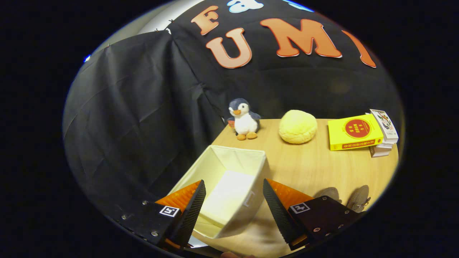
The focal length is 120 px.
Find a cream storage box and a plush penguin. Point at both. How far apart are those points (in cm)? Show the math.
Cream storage box: pixel (231, 168), depth ≈ 44.5 cm
Plush penguin: pixel (246, 117), depth ≈ 57.0 cm
Difference across the image ≈ 25.9 cm
Depth difference = 57.0 - 44.5 = 12.5 cm
Straight-line distance = sqrt(difference across the image^2 + depth difference^2) = sqrt(25.9^2 + 12.5^2) = 28.8 cm
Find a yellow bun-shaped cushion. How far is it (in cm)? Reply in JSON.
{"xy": [298, 123], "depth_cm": 40.6}
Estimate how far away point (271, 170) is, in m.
0.405
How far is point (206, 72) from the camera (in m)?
0.778
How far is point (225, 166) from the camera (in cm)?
44.8
